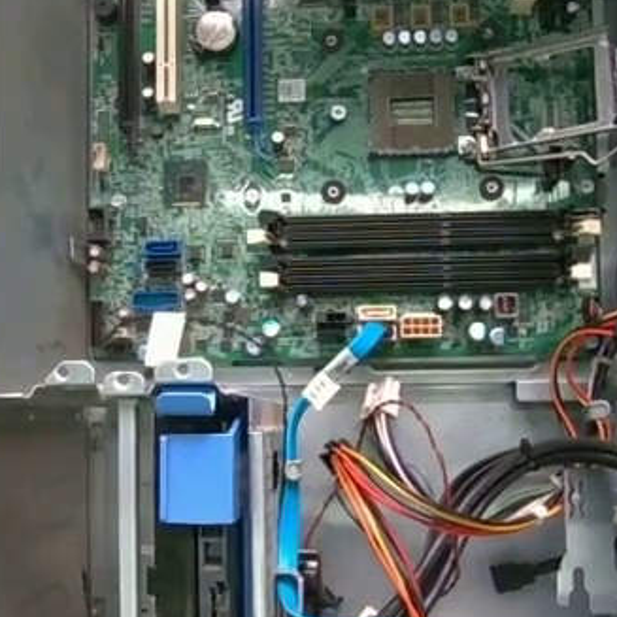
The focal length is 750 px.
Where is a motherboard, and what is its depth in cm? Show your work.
Location: (353, 127)
Opposite edges: (93, 147), (616, 147)
Size in the image = 616 - 93 = 523 px
True size ≈ 24.5 cm
Depth = focal length × true size / size in the image = 750 × 24.5 / 523 = 35.1 cm
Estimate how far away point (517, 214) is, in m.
0.35
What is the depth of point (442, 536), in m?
0.31
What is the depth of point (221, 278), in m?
0.36
